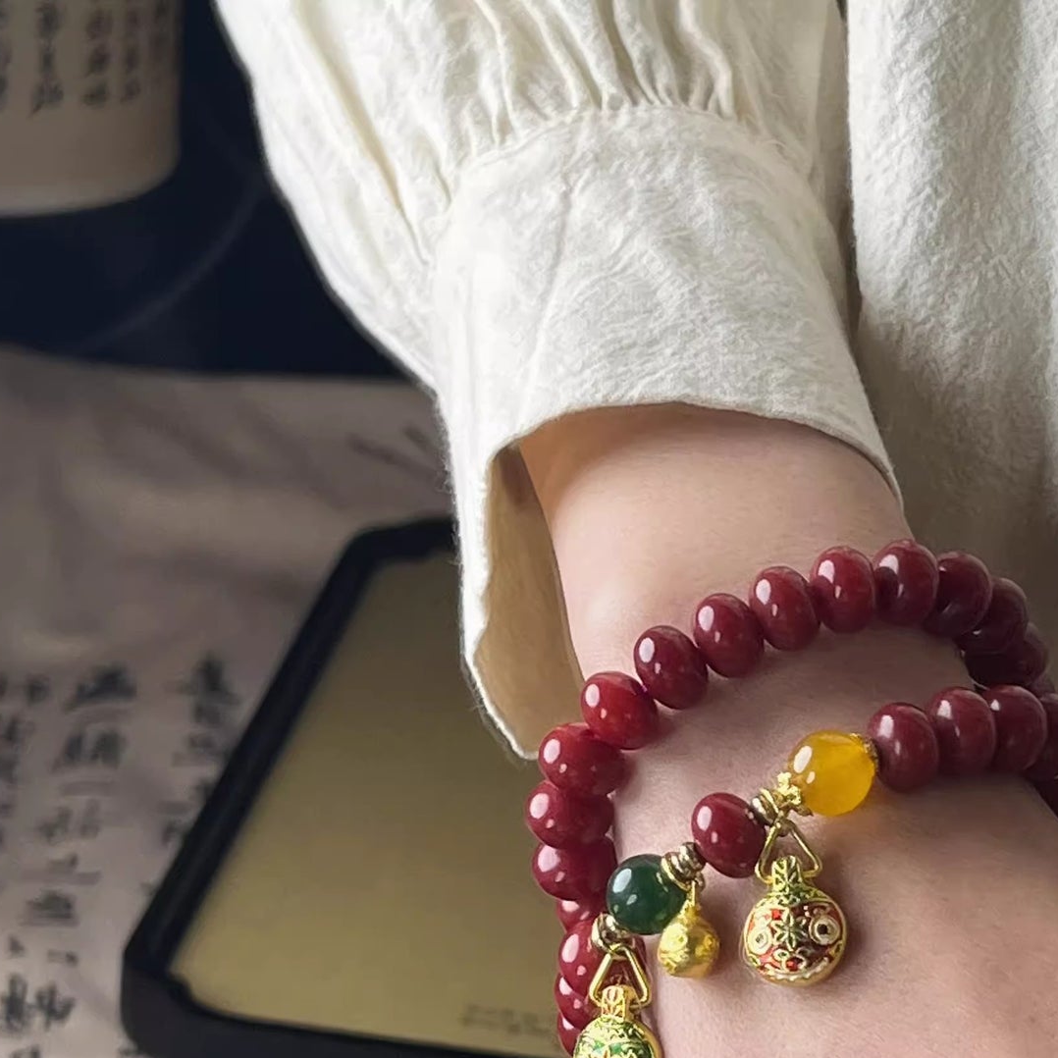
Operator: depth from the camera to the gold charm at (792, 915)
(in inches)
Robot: Close to 10.6 in.
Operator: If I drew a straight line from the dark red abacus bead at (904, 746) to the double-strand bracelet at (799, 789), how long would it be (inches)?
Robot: About 0.5 in apart.
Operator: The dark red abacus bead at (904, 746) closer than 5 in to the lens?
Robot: Nope.
